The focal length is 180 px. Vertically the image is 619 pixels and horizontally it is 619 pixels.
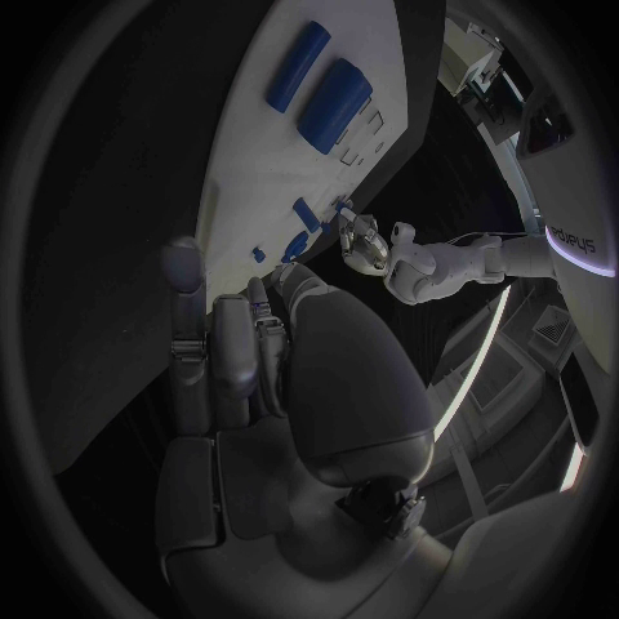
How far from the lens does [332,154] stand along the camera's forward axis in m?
0.18

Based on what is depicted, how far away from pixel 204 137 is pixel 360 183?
40.6 centimetres

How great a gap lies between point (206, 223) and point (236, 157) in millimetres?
46

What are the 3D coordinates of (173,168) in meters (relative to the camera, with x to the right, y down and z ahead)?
(-0.072, -0.062, 0.068)

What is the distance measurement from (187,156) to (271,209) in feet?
0.35

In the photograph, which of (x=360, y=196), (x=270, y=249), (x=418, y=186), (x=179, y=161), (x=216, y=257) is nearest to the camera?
(x=179, y=161)

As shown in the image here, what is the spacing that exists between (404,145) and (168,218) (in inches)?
21.86

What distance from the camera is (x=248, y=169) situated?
110 millimetres

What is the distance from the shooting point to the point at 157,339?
0.589ft

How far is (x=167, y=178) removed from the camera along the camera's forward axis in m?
0.07

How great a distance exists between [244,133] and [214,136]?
1.9 cm

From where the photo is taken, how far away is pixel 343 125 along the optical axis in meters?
0.10

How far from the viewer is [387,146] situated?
0.27 m

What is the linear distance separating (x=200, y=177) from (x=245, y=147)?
33 mm

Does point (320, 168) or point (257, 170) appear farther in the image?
point (320, 168)

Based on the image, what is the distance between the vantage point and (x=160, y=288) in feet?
0.42

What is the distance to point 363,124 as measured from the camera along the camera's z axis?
0.14 meters

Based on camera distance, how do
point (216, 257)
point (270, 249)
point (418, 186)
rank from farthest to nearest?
point (418, 186)
point (270, 249)
point (216, 257)

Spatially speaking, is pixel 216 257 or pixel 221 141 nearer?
pixel 221 141

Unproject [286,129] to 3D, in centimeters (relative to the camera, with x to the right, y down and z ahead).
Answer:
(-1.3, -10.7, 10.4)

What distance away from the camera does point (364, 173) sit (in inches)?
12.52

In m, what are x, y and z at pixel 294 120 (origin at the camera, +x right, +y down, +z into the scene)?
(-0.007, -0.112, 0.101)

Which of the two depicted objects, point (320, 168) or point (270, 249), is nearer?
point (320, 168)
